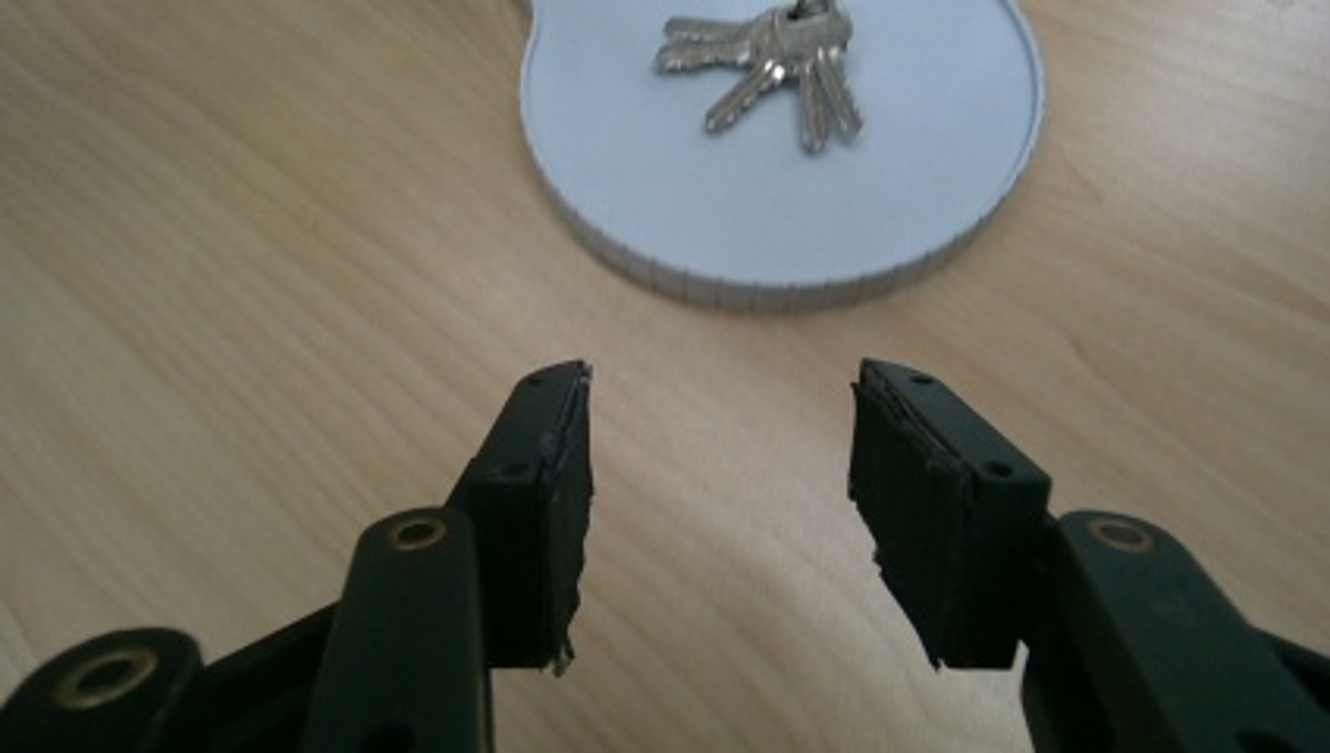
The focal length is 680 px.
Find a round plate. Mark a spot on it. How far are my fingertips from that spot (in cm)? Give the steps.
Where the fingertips would meet: at (717, 415), depth ≈ 11.2 cm
Round plate: at (744, 224), depth ≈ 20.2 cm
Ahead = object depth - fingertip depth = 20.2 - 11.2 = 9.0 cm
Right of the fingertips ≈ 1.5 cm
Down from the fingertips ≈ -5.1 cm
Straight-line distance = √(ahead² + right² + down²) = √(9.0² + 1.5² + (-5.1)²) = 10.5 cm
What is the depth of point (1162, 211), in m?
0.21
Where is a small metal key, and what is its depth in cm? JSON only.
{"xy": [788, 45], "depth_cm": 21.6}
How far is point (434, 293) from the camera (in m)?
0.21
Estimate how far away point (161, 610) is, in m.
0.18
